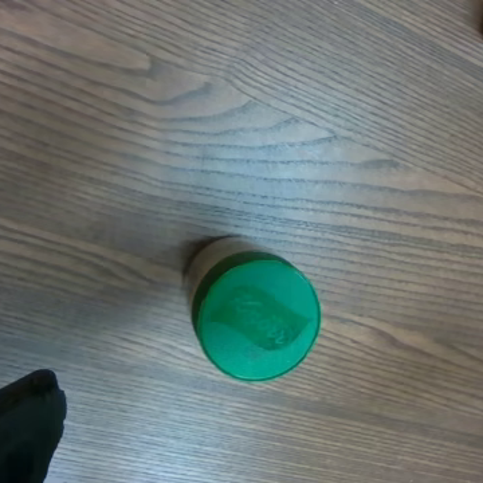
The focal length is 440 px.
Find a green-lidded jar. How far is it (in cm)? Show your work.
Pixel: (255, 303)
Opposite edges: (217, 367), (278, 256)
Size in the image = sqrt((278 - 217)^2 + (367 - 256)^2) = 127 px
Physical size ≈ 6.4 cm
Depth = focal length * physical size / size in the image = 440 * 6.4 / 127 = 22.2 cm
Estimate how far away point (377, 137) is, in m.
0.319
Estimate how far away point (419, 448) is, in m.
0.368
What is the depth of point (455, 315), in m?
0.359
